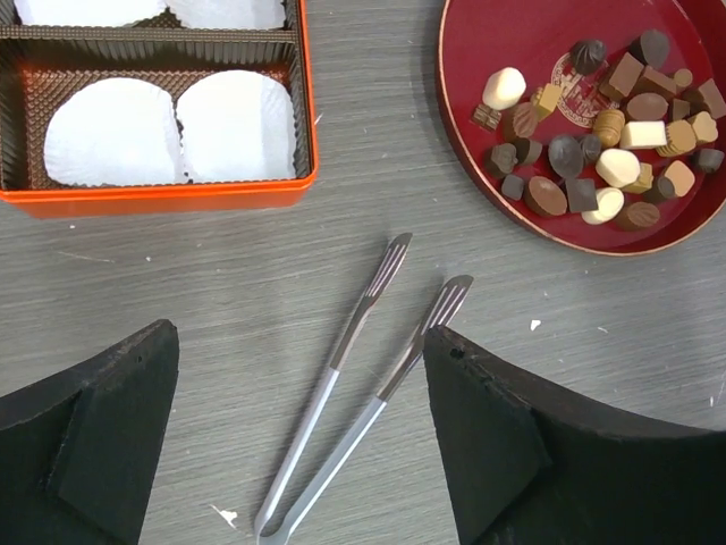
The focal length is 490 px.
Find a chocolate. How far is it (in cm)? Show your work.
Location: (546, 199)
Edges: (526, 185), (565, 211)
Size in the image = √((565 − 526)² + (211 − 185)²) = 47 px
Physical size ≈ 3.8 cm
Distance from the camera = focal length × physical size / size in the image = 490 × 3.8 / 47 = 39.6 cm
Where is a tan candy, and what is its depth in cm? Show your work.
Location: (609, 122)
Edges: (602, 146), (614, 109)
Size in the image = √((614 − 602)² + (146 − 109)²) = 39 px
Physical size ≈ 3.3 cm
Distance from the camera = focal length × physical size / size in the image = 490 × 3.3 / 39 = 41.5 cm
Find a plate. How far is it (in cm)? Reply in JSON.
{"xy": [499, 33], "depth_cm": 42.0}
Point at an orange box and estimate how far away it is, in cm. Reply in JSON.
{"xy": [28, 56], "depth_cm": 31.7}
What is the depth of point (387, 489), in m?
0.364
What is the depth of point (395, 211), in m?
0.387
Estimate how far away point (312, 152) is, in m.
0.316
